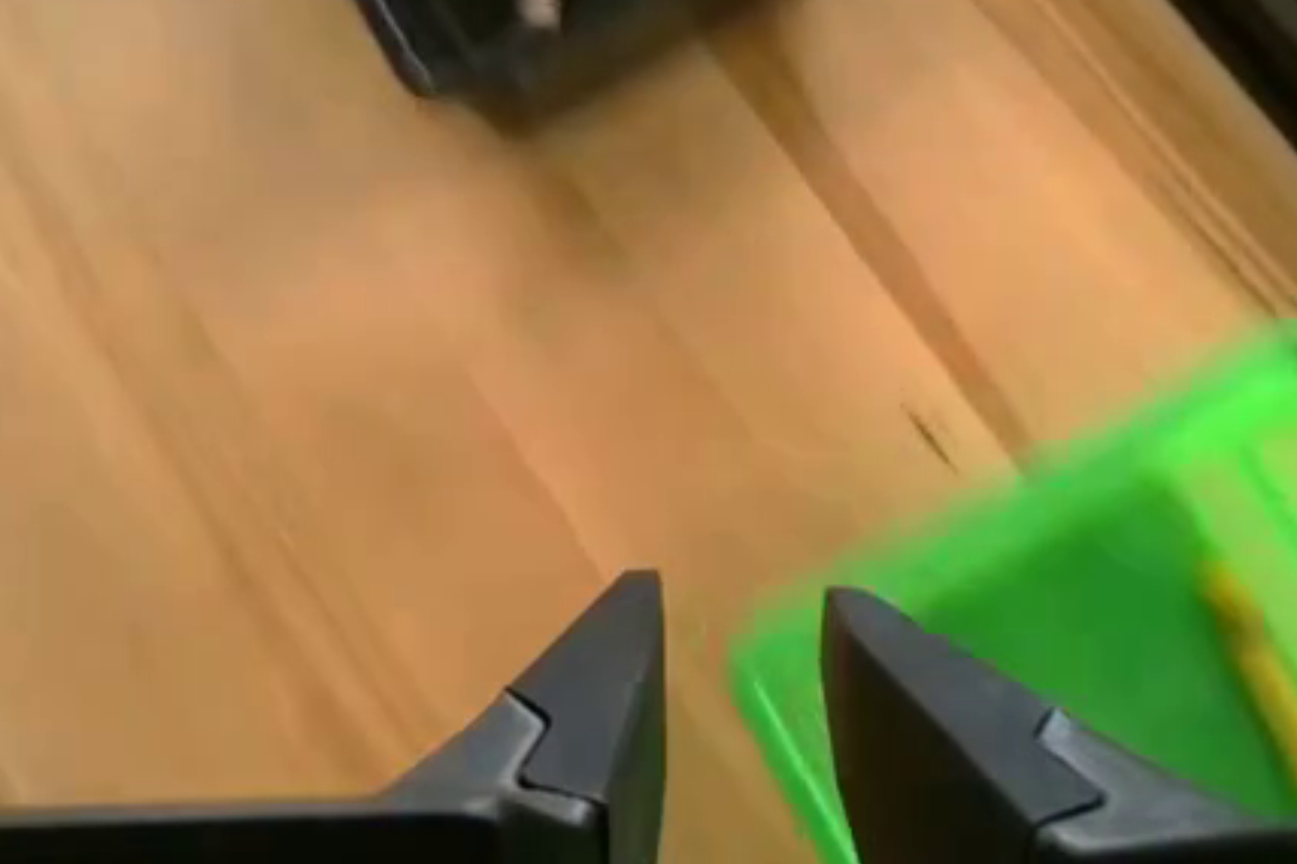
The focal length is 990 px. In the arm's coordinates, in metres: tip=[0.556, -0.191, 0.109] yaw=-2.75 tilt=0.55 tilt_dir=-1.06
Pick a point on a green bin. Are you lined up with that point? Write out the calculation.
Green bin: pixel (1259, 477)
Spot straight below the gripper: (765, 627)
Error right in the picture ~ 0.092 m
Error up in the picture ~ 0.028 m
Picture right, in the arm's axes = (cos(yaw), sin(yaw)) = (cos(-2.75), sin(-2.75)) = (-0.924, -0.382)
Picture up, in the arm's axes = (-sin(yaw), cos(yaw)) = (0.382, -0.924)
Move = error right * picture right + error up * picture up = 0.092 * (-0.924, -0.382) + 0.028 * (0.382, -0.924) = (-0.074, -0.061) m
Target = tip + move = (0.556, -0.191) + (-0.074, -0.061) = (0.482, -0.252) m
Length of the move = sqrt((-0.074)**2 + (-0.061)**2) = 0.096 m
Lined up (within 0.02 m)? 0.096 >= 0.02, so no
